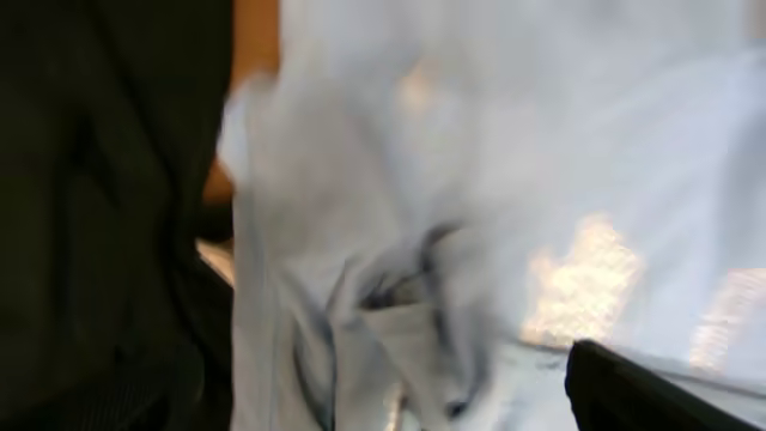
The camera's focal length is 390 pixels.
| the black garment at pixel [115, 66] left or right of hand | left |
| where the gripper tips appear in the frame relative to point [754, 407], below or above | above |
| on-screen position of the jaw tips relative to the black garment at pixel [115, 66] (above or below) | below |
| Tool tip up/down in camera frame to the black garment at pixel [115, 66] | up |
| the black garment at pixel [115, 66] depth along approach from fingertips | 14 centimetres |
